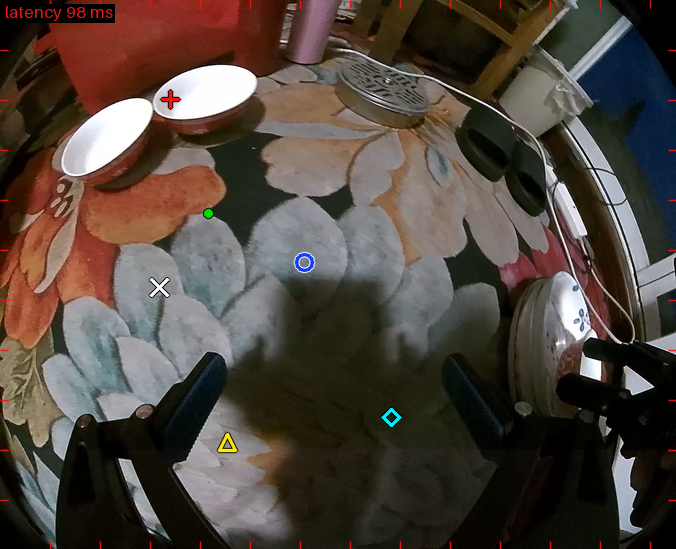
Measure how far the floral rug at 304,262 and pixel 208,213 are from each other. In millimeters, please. about 95 millimeters
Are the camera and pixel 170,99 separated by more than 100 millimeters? yes
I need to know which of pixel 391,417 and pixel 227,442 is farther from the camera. pixel 391,417
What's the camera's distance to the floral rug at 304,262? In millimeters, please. about 208 millimeters
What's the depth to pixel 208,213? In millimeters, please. about 197 millimeters
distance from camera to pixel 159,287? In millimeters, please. about 169 millimeters
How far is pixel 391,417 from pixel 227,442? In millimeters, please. about 130 millimeters
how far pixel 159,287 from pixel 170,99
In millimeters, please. about 201 millimeters
